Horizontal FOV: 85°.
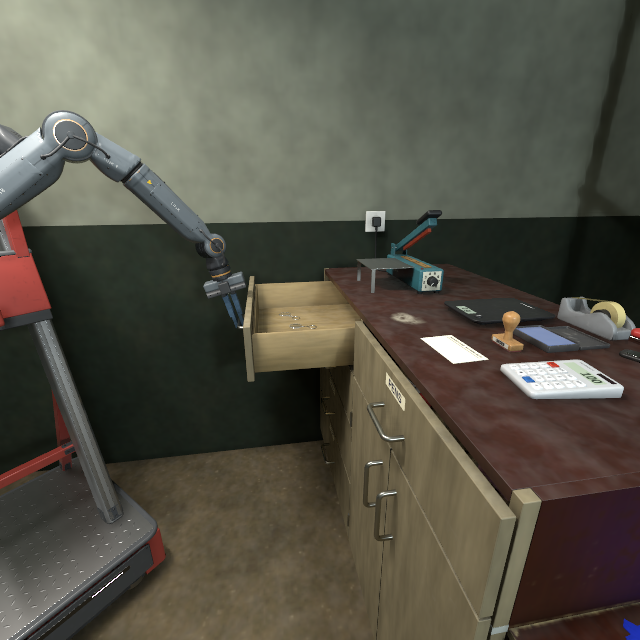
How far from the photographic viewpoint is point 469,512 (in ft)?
1.40

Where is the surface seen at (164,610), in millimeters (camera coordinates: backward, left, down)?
(-1081, 480, 896)

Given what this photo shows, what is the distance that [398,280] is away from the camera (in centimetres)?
128.9

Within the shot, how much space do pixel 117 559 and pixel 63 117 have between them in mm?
1196

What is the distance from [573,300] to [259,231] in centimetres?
108.3

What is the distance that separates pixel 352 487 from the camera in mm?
1094

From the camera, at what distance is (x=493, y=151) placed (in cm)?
147.1

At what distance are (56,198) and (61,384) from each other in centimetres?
70.1

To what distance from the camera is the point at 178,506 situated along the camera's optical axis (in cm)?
144.2

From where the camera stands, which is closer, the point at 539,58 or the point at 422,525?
the point at 422,525

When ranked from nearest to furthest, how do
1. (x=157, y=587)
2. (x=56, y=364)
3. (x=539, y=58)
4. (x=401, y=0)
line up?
1. (x=56, y=364)
2. (x=157, y=587)
3. (x=401, y=0)
4. (x=539, y=58)

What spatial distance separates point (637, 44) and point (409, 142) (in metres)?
1.01

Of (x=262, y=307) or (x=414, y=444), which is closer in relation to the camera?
(x=414, y=444)

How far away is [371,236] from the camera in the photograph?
150.6cm

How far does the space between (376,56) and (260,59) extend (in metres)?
0.42

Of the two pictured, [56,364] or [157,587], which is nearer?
[56,364]

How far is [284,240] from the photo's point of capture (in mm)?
1455

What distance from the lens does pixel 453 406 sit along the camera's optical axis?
1.724 feet

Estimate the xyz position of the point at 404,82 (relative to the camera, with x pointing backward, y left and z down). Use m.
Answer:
(-1.332, -0.321, -0.903)

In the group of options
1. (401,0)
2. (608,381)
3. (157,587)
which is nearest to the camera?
(608,381)

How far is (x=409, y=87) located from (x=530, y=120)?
21.46 inches

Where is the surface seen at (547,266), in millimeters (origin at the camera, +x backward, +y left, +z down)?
(-1689, -1097, -258)

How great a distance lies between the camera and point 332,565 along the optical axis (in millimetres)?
1209
